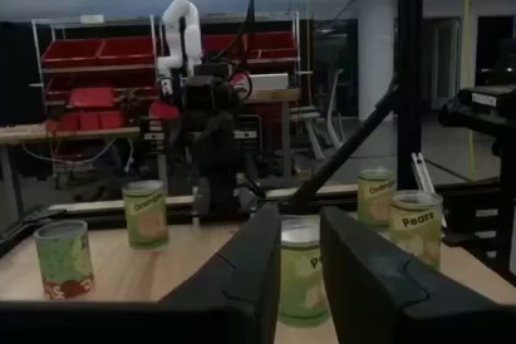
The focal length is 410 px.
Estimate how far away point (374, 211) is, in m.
0.690
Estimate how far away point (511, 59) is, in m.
4.661
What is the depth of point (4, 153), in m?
3.327
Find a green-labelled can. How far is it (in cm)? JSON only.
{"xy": [62, 237], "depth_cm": 51.8}
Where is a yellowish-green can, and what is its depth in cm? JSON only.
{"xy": [301, 304], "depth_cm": 43.8}
